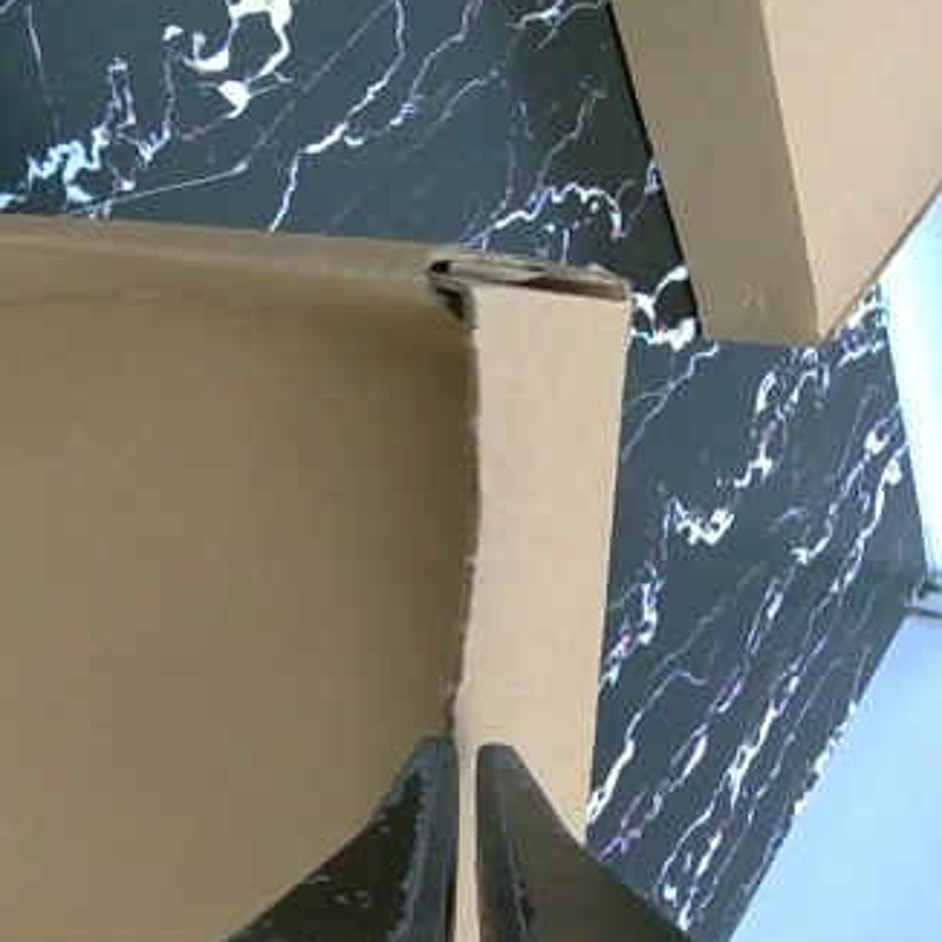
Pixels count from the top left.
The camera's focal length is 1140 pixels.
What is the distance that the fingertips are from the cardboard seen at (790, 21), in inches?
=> around 14.8 inches
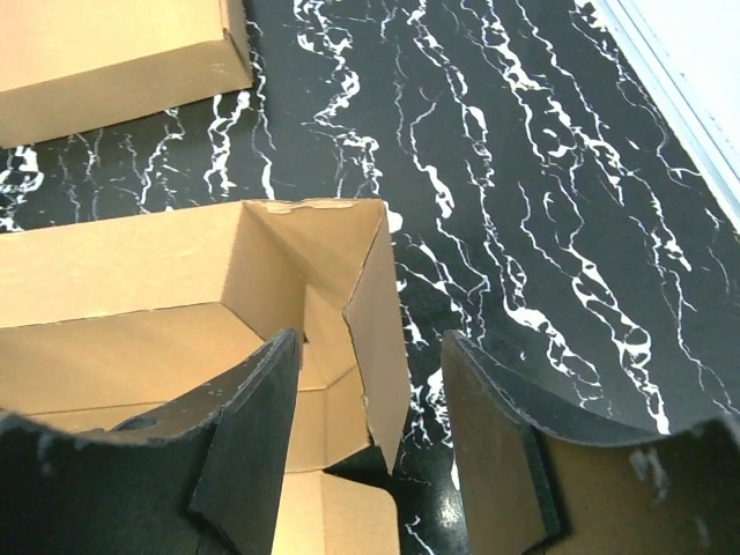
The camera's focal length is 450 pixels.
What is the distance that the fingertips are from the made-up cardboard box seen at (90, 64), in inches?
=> around 15.9 inches
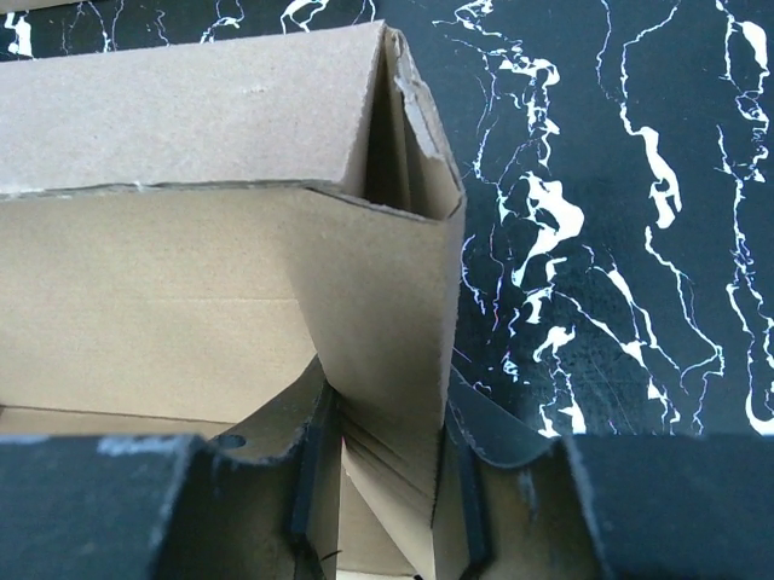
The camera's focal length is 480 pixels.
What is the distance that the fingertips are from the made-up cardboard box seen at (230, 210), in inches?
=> around 3.1 inches
